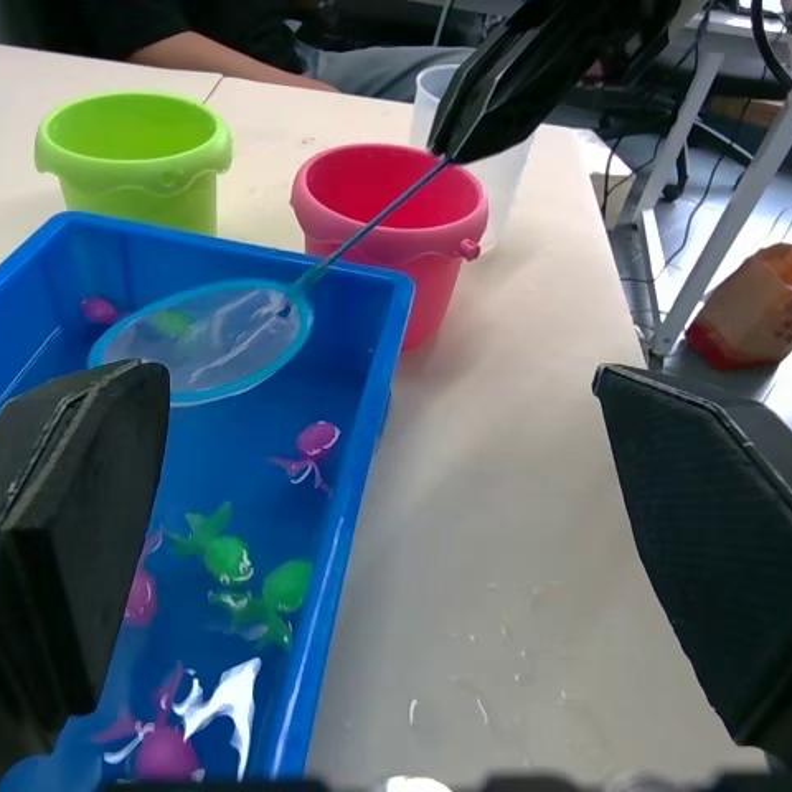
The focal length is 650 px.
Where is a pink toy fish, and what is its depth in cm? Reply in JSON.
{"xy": [319, 438], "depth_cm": 32.3}
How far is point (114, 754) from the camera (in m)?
0.211
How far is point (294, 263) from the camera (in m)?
0.319
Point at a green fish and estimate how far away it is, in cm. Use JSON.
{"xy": [225, 553], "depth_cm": 26.5}
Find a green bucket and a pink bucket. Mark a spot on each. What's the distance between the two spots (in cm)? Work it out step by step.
Green bucket: pixel (126, 172), depth: about 36.7 cm
Pink bucket: pixel (348, 182), depth: about 40.2 cm
Offset across the image: about 12.6 cm
Depth offset = 40.2 - 36.7 = 3.5 cm
Total distance = sqrt(offset across the image^2 + depth offset^2) = sqrt(12.6^2 + 3.5^2) = 13.1 cm
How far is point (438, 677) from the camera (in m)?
0.252
